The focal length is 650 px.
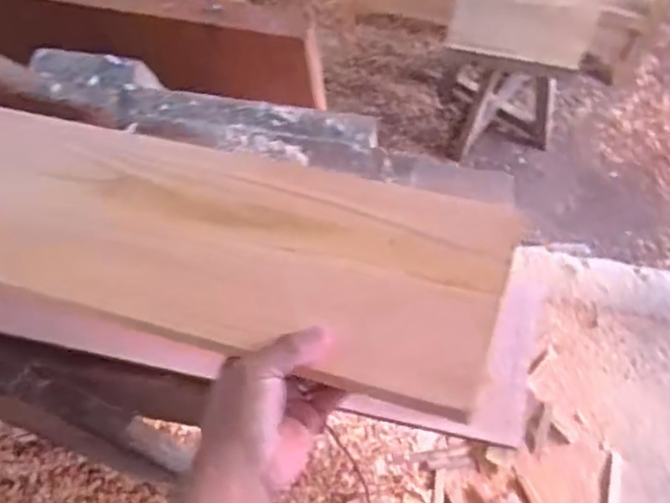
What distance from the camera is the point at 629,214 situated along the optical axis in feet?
7.49

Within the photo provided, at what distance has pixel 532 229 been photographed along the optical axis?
2.35 m

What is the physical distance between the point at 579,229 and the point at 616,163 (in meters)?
0.25

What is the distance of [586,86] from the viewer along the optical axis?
2383mm

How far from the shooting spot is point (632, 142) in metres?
2.35

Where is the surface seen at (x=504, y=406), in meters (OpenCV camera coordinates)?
(0.175, 0.161, 0.656)

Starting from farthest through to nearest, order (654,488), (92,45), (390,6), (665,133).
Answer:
1. (390,6)
2. (665,133)
3. (654,488)
4. (92,45)

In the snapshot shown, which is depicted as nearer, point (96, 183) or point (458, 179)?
point (96, 183)

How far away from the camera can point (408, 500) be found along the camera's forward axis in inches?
50.48

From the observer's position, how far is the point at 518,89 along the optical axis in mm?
2401

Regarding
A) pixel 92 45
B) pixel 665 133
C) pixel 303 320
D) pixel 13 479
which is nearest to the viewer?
pixel 303 320

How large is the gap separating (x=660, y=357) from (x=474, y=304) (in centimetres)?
117.0

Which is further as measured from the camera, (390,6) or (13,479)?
(390,6)

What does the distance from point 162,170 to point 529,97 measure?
203.6 centimetres

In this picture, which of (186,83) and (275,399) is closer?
(275,399)

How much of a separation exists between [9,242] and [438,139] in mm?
2069

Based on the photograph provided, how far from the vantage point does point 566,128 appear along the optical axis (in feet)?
7.84

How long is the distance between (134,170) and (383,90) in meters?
2.03

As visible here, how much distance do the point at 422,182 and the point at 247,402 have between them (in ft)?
1.46

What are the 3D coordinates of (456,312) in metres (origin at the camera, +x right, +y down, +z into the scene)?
(0.090, 0.047, 0.481)

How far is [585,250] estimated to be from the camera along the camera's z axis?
220.0cm

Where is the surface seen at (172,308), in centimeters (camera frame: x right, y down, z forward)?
(-12.9, 4.6, 51.0)

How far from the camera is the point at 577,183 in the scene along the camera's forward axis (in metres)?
2.35
